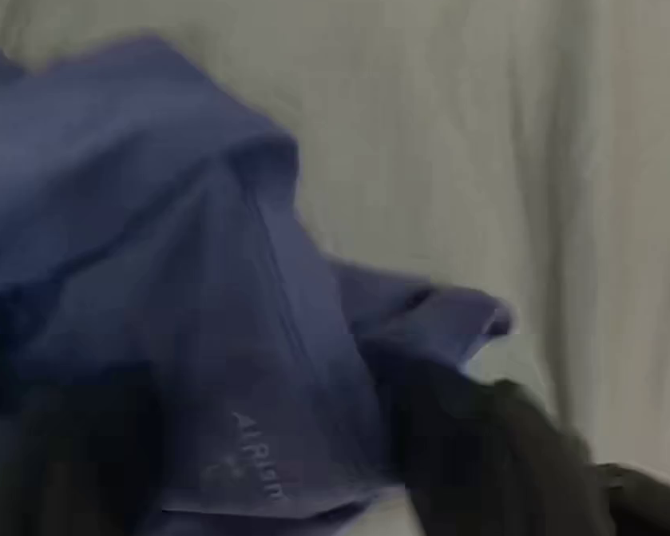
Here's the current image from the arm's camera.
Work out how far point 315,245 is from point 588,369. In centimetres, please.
about 8.7 centimetres
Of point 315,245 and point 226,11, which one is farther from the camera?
point 226,11
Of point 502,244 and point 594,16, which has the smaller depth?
point 502,244
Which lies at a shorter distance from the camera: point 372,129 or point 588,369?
point 588,369
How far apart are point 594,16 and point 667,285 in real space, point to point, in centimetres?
about 11.2 centimetres
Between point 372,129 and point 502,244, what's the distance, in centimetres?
about 5.6 centimetres
